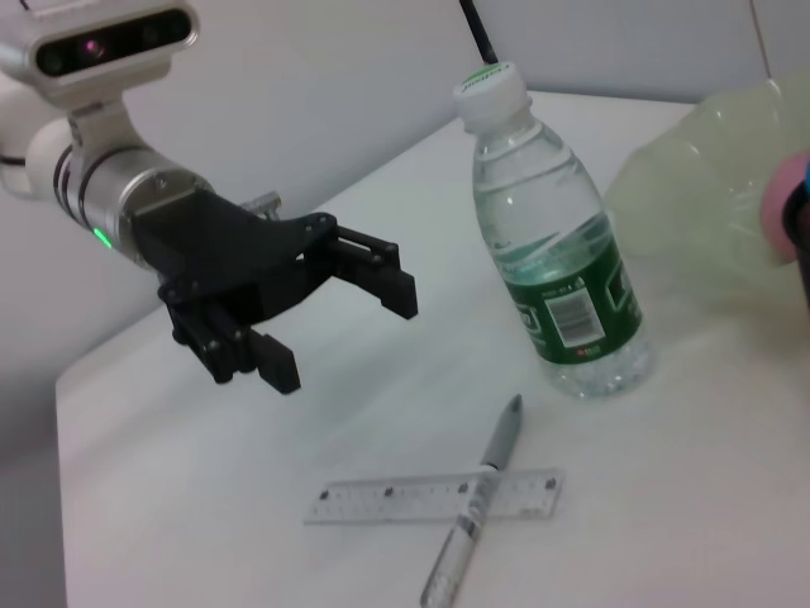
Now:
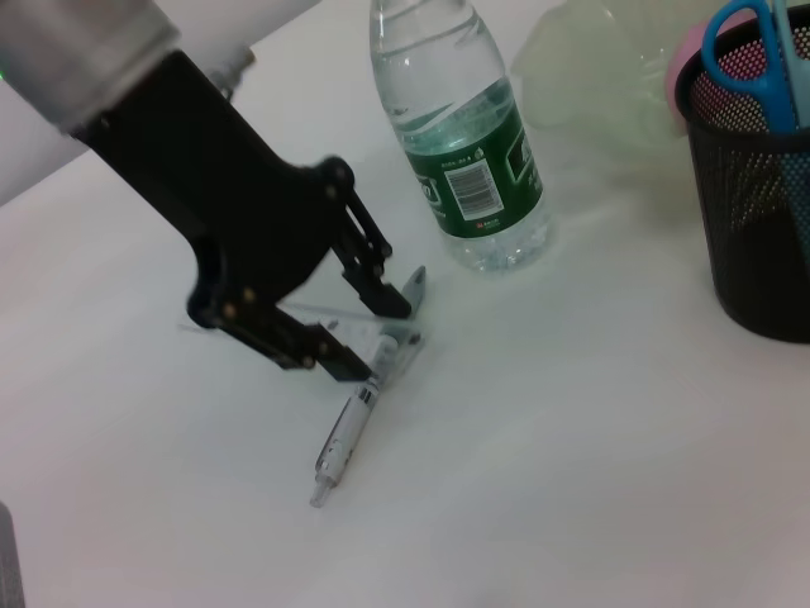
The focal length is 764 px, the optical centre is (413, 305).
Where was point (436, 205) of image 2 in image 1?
[535, 333]
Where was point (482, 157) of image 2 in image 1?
[583, 286]
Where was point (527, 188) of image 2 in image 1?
[627, 315]
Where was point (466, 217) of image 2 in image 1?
[566, 344]
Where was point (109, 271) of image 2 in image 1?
[211, 400]
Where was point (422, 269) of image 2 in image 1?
[518, 397]
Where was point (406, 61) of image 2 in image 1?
[509, 199]
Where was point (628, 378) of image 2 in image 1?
[750, 512]
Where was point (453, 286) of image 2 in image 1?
[553, 414]
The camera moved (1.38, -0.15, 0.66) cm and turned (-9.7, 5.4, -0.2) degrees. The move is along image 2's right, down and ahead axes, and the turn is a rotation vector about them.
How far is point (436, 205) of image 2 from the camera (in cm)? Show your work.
In image 1: (535, 333)
Lens distortion: small
Corrected for the turn = (535, 333) rotated by (9.7, -5.4, 0.2) degrees = (463, 204)
Disparity in x = 463 - 436 = 27 px
Pixels from centre = 463 - 413 = 50 px
Depth = (focal length · move right - pixels from centre · move ahead) / disparity = (764 · 1.38 - 50 · 0.66) / 27 = (1054.32 - 33) / 27 = 1021.32 / 27 = 37.8 cm
